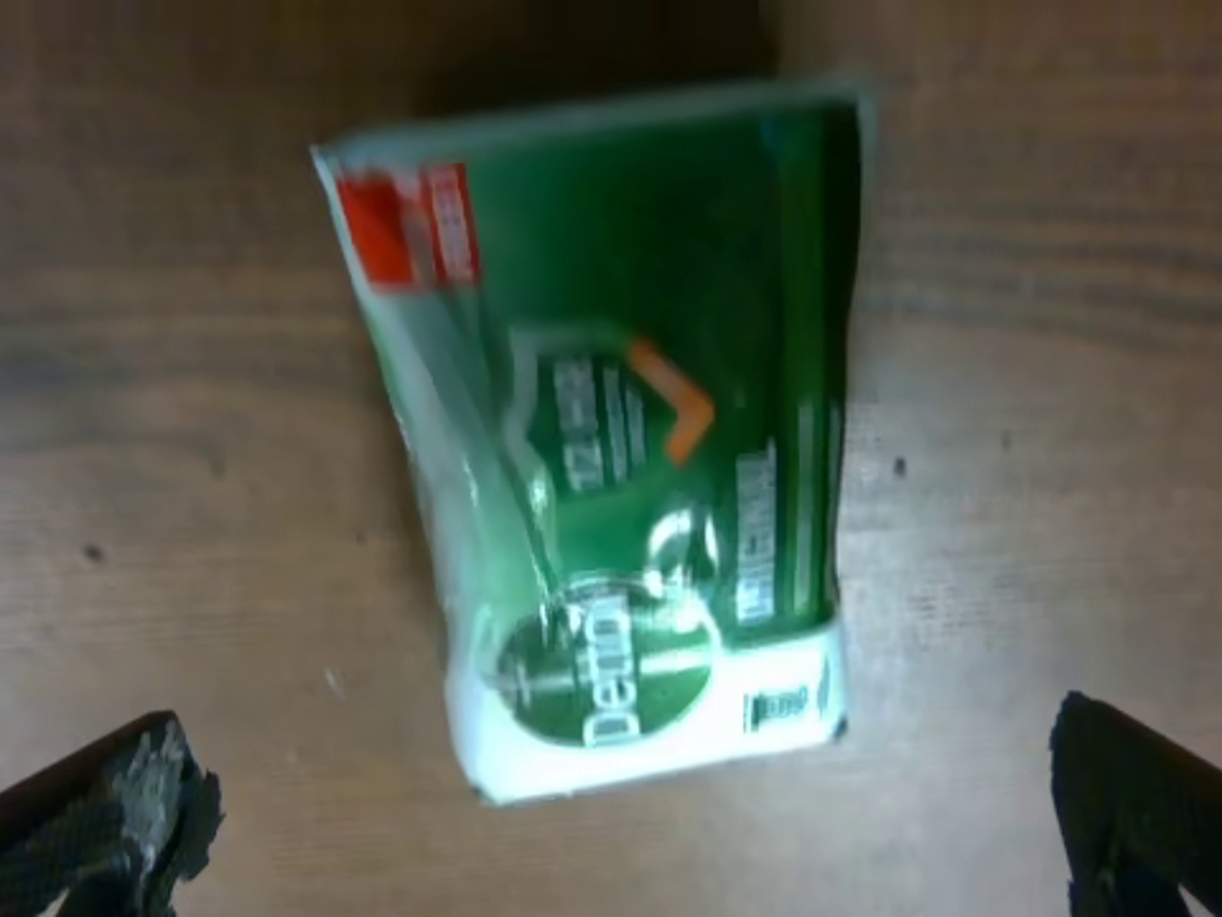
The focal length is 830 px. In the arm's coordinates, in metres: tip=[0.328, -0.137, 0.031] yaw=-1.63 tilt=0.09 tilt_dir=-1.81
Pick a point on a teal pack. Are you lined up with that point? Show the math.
Teal pack: pixel (599, 245)
Where the gripper would land: (580, 706)
Offset right in the picture ≈ 0.003 m
Offset up in the picture ≈ 0.056 m
Picture right, in the arm's axes = (cos(yaw), sin(yaw)) = (cos(-1.63), sin(-1.63)) = (-0.059, -0.998)
Picture up, in the arm's axes = (-sin(yaw), cos(yaw)) = (0.998, -0.059)
Move = offset right × picture right + offset up × picture up = 0.003 × (-0.059, -0.998) + 0.056 × (0.998, -0.059) = (0.056, -0.006) m
Goal = tip + move = (0.328, -0.137) + (0.056, -0.006) = (0.384, -0.143) m
Distance to move = √(0.056² + (-0.006)²) = 0.056 m
Lined up (within 0.02 m)? 0.056 ≥ 0.02, so no
